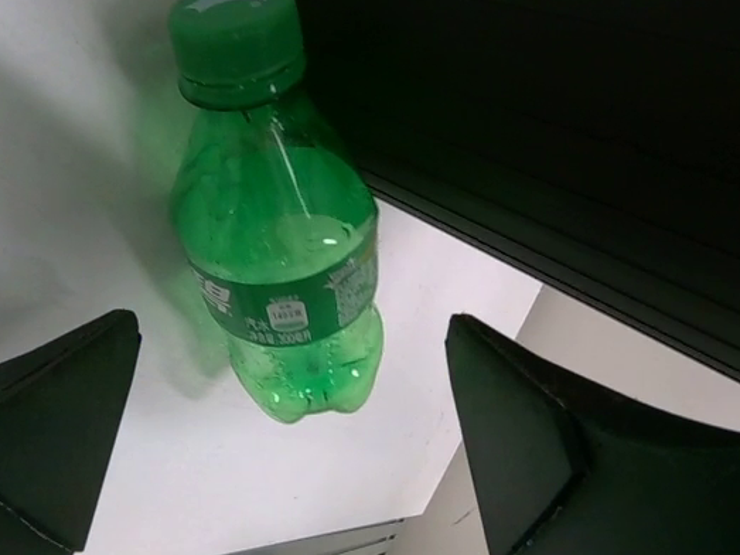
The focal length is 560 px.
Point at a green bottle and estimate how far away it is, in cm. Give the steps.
Pixel: (273, 217)
Endpoints: (179, 238), (353, 169)
Apparent size = sqrt((353 - 179)^2 + (238 - 169)^2) = 187 px
Actual size: about 5.2 cm
Distance from the camera = focal length * actual size / apparent size = 560 * 5.2 / 187 = 15.6 cm
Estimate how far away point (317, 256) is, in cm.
14.9
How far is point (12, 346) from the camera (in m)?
0.150
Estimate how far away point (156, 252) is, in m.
0.179
